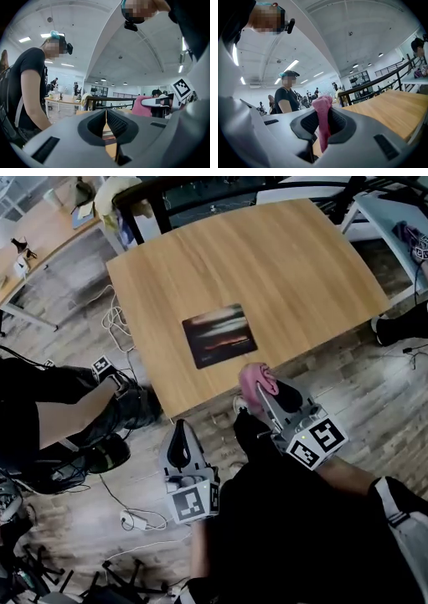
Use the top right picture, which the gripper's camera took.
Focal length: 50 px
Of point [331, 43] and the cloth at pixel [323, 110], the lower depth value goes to the cloth at pixel [323, 110].
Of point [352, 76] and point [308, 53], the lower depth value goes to point [308, 53].
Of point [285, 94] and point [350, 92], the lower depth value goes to point [285, 94].
